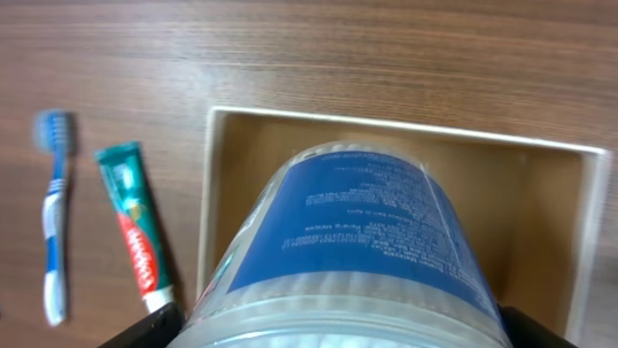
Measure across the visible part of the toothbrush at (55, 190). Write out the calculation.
Physical size ≈ 18.5 cm
Endpoints: (51, 109), (62, 320)
Size in the image = √((62 - 51)² + (320 - 109)²) = 211 px
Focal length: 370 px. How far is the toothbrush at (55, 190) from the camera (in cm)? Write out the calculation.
Depth = focal length · physical size / size in the image = 370 · 18.5 / 211 = 32.4 cm
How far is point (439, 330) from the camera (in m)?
0.06
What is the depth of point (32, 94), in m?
0.32
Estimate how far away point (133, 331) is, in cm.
7.4
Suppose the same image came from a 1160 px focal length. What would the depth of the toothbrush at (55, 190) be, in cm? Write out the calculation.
Depth = focal length · physical size / size in the image = 1160 · 18.5 / 211 = 101.7 cm
